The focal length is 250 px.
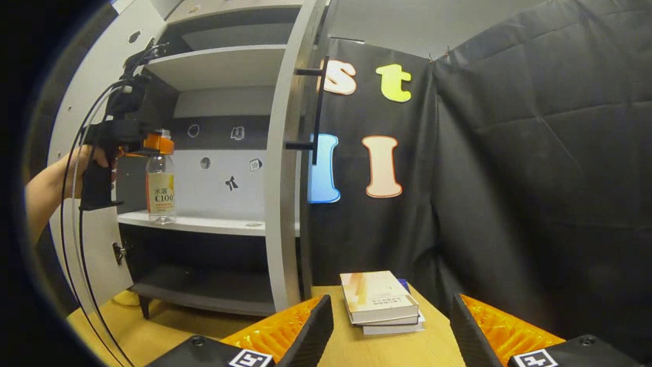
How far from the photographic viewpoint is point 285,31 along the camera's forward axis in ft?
2.097

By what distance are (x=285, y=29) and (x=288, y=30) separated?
16mm

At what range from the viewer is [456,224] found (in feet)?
3.027

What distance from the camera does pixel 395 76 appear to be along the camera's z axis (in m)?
1.146

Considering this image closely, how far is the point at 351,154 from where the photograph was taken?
101.2cm

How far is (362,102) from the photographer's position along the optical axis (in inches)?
42.05

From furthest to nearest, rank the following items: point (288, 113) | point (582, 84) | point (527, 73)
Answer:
point (527, 73) → point (582, 84) → point (288, 113)

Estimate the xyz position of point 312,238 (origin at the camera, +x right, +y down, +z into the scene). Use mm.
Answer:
(-58, 240, 950)

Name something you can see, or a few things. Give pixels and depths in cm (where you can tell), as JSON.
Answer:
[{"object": "cabinet", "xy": [222, 142], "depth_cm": 78.2}, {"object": "bottle", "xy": [161, 181]}]

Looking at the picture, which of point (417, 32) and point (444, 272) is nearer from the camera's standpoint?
point (444, 272)

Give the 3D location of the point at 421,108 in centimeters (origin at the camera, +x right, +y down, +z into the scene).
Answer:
(47.0, -44.7, 115.2)

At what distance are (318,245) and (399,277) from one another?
43.3 centimetres

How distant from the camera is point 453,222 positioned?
0.940 metres

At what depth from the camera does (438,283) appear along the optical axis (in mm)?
979

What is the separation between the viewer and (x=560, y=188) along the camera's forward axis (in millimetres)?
486

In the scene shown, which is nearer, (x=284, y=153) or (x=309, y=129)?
(x=284, y=153)

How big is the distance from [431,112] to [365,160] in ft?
1.607

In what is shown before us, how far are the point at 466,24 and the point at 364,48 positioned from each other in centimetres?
66.2
